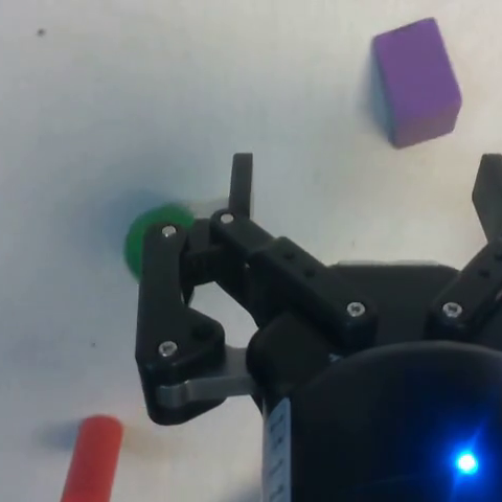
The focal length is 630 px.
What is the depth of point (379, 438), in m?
0.111
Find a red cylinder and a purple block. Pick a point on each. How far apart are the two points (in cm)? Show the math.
Red cylinder: at (90, 461), depth: about 39.8 cm
Purple block: at (414, 80), depth: about 27.6 cm
Offset across the image: about 26.7 cm
Depth offset = 39.8 - 27.6 = 12.2 cm
Distance = sqrt(offset across the image^2 + depth offset^2) = sqrt(26.7^2 + 12.2^2) = 29.4 cm
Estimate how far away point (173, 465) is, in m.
0.463
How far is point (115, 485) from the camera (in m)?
0.472
